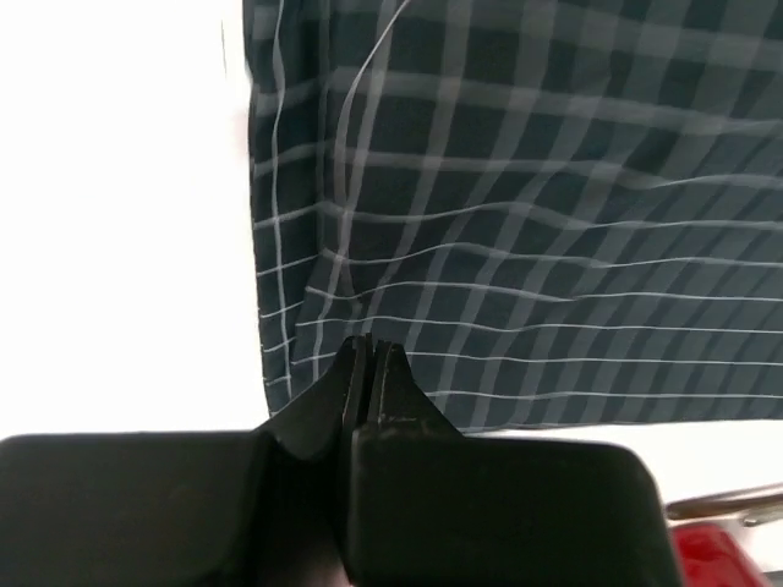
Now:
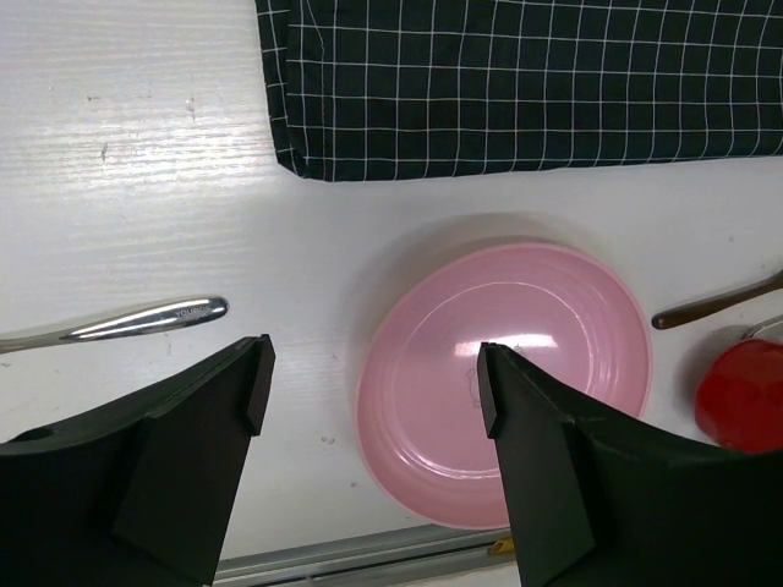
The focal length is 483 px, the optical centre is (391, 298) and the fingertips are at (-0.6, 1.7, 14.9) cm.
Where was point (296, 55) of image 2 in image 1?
[313, 316]
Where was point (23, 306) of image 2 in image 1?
out of view
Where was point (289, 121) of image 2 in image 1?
[291, 380]
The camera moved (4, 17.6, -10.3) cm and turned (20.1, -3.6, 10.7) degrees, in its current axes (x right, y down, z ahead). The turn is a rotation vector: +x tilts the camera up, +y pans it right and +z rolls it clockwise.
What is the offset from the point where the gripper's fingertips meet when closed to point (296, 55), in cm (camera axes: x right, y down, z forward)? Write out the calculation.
Match in image 1: (313, 316)
Lens distortion: small
Corrected for the turn = (313, 316) rotated by (-20.1, 3.6, -10.7) degrees = (361, 507)
Shift in y = 507 − 55 = 452 px
Pixels from centre = 507 − 298 = 209 px
Depth = (focal length × move down − pixels from centre × move ahead) / shift = (483 × 17.6 − 209 × (-10.3)) / 452 = (8500.8 − (-2152.7)) / 452 = 10653.5 / 452 = 23.6 cm
Right of the camera = (x − centre x) × depth / focal length = (296 − 391) × 23.6 / 483 = -4.6 cm
Down from the camera = (y − centre y) × depth / focal length = (55 − 298) × 23.6 / 483 = -11.9 cm
Offset = (right, down, depth) − fingertips = (-4.6, -11.9, 23.6) − (-0.6, 1.7, 14.9) = (-4.0, -13.6, 8.7) cm
If I closed now, would that point be between the fingertips? no
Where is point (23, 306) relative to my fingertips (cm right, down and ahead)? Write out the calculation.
Match in image 1: out of view, so can't triangulate
Estimated depth ≈ 26.0 cm
Right of the camera ≈ -20.1 cm
Down from the camera ≈ 0.5 cm
Offset = (right, down, depth) − fingertips = (-20.1, 0.5, 26.0) − (-0.6, 1.7, 14.9) = (-19.5, -1.2, 11.1) cm
If I closed now, would that point be between the fingertips? no
